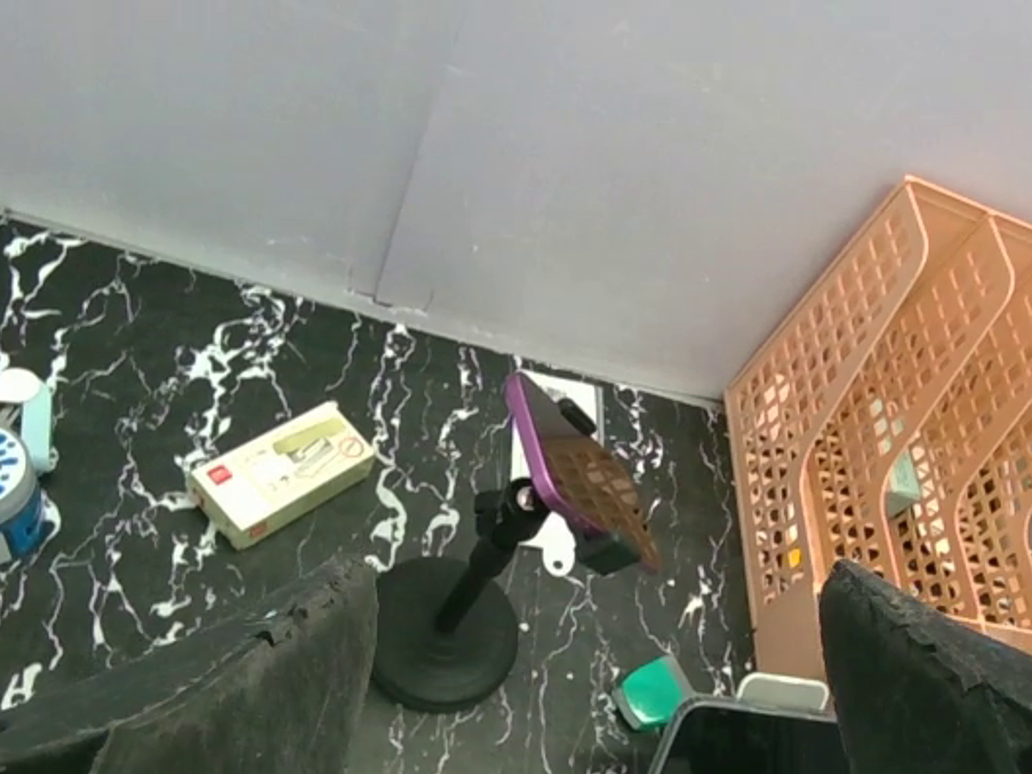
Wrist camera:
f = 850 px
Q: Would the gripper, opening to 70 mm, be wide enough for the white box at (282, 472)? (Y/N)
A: Y
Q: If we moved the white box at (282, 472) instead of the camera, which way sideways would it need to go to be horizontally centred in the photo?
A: right
